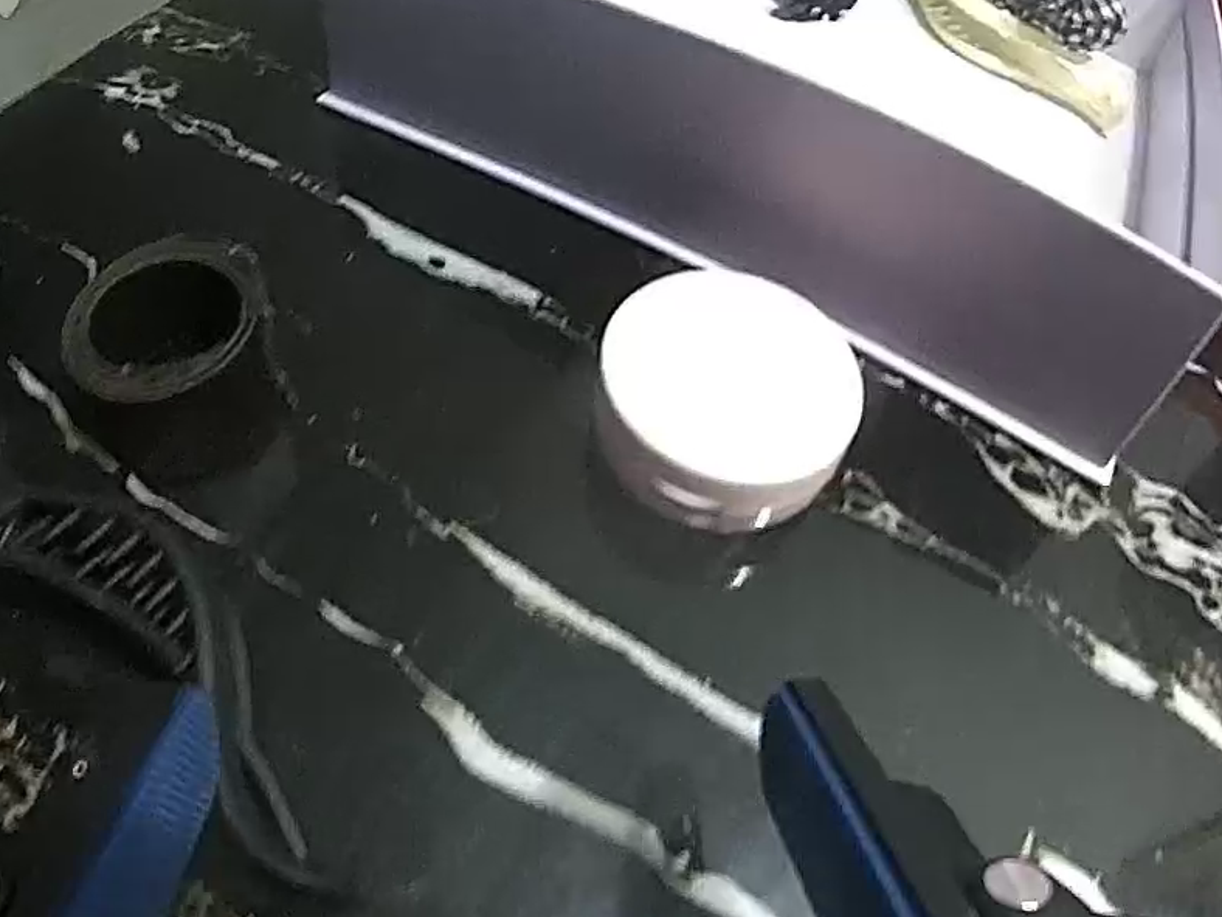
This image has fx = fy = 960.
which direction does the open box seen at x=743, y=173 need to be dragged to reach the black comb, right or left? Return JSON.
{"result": "left"}
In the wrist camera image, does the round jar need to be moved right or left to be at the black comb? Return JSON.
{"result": "left"}
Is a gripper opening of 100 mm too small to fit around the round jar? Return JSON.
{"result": false}
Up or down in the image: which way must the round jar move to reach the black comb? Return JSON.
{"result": "down"}
